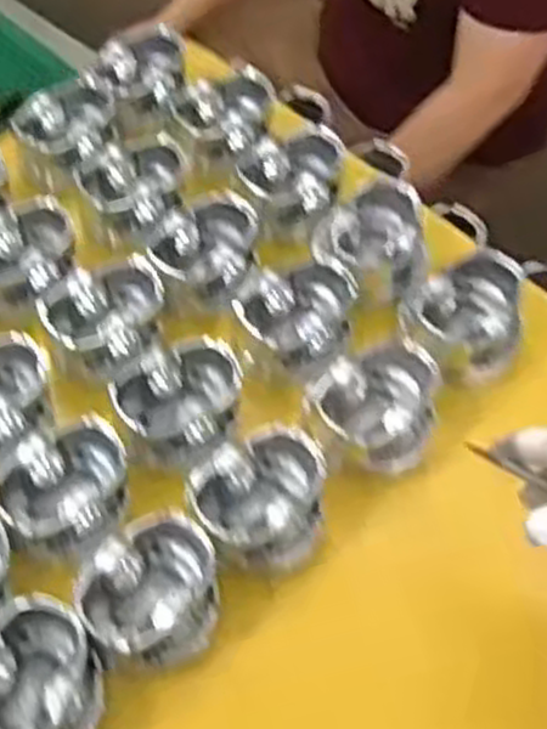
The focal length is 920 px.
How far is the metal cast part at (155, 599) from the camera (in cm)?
52.3
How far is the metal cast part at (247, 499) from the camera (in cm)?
55.4
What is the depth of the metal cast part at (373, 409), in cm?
58.8
